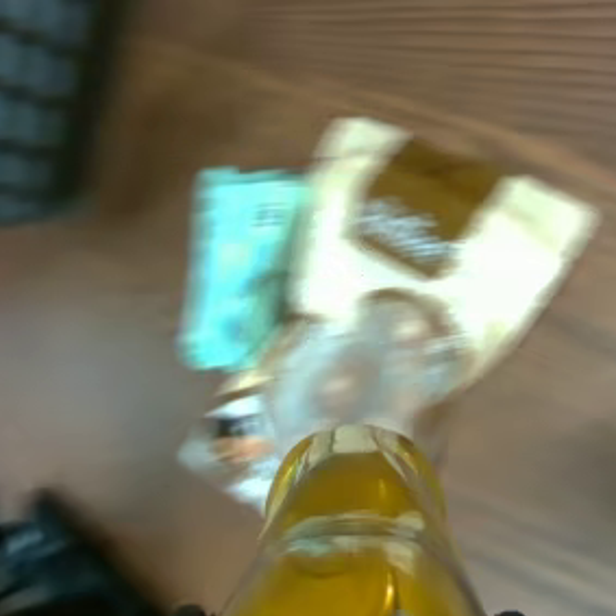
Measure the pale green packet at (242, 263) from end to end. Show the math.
Real size ≈ 11.4 cm
Endpoints: (231, 370), (253, 173)
Size in pixels = √((253 − 231)² + (370 − 173)²) = 198 px
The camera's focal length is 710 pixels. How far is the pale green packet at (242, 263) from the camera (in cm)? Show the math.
Distance = focal length × real size ÷ size in pixels = 710 × 11.4 ÷ 198 = 40.9 cm
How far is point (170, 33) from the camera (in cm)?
48.8
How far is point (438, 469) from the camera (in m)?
0.367
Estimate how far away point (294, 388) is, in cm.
39.0
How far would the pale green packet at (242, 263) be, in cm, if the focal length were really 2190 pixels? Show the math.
Distance = focal length × real size ÷ size in pixels = 2190 × 11.4 ÷ 198 = 126.1 cm
